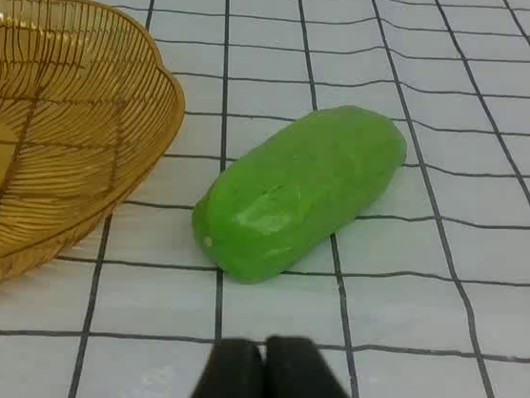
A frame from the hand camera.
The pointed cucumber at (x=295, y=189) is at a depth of 0.32 meters.
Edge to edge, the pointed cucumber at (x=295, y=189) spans 0.04 meters.
